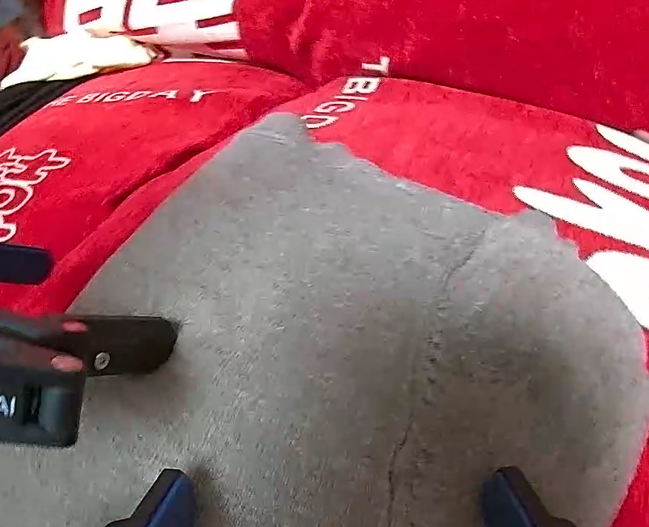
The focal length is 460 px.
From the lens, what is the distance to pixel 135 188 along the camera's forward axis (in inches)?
14.23

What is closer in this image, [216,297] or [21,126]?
[216,297]

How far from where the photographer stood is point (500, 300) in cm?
14.1

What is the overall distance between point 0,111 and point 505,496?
2.243 ft

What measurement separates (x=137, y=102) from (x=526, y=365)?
18.65 inches

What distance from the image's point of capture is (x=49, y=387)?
8.1cm

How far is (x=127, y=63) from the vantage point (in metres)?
0.560

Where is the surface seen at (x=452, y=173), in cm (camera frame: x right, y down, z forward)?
(7.9, -5.9, 27.9)

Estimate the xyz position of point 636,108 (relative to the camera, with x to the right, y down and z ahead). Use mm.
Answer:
(237, -135, 286)

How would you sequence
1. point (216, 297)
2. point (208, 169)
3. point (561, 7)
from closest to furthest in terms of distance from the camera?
point (216, 297) → point (208, 169) → point (561, 7)

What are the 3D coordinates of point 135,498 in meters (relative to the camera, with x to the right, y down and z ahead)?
(-0.054, 0.064, 0.109)

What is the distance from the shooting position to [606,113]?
309mm

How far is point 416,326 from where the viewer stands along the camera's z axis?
140mm

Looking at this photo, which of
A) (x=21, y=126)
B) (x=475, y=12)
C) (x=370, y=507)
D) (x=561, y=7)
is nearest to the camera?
(x=370, y=507)

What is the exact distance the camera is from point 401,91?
390 millimetres

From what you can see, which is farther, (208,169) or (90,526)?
(208,169)

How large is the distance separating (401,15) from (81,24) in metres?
0.491

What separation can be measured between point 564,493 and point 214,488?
0.303ft

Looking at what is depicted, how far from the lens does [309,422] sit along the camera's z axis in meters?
0.120

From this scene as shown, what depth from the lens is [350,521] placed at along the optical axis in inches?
3.85

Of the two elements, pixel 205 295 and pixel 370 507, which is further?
pixel 205 295

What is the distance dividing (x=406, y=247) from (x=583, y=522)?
0.373 ft
